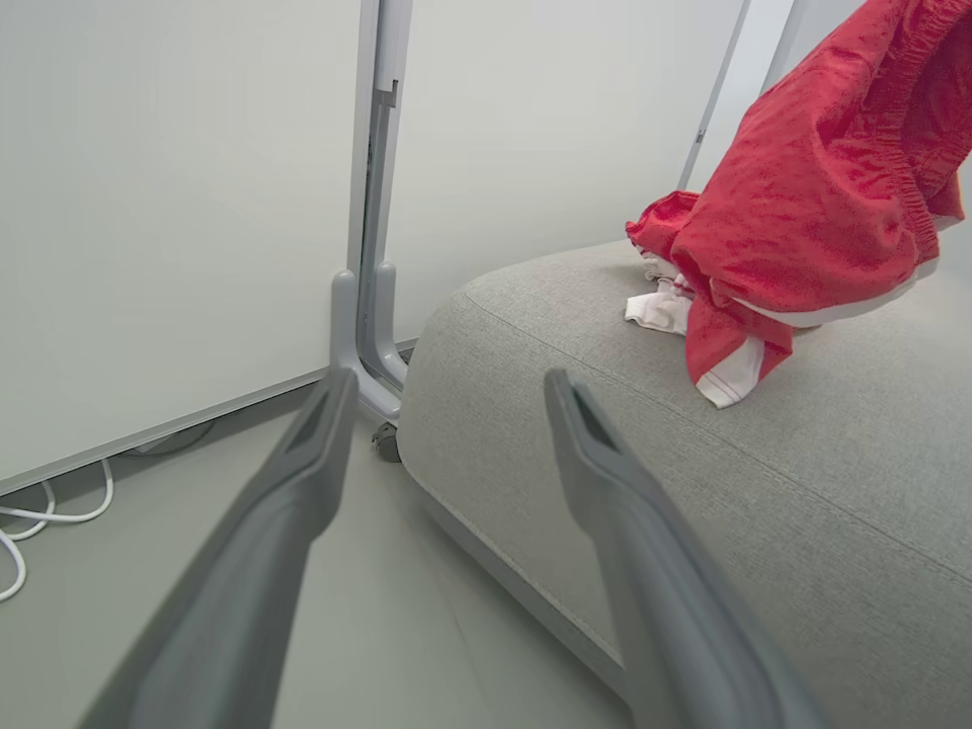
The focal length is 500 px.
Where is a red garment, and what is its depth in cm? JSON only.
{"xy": [821, 192], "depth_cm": 26.7}
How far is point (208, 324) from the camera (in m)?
0.616
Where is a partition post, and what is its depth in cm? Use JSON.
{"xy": [372, 253], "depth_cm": 76.4}
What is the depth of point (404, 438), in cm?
58.0
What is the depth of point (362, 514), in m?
0.658
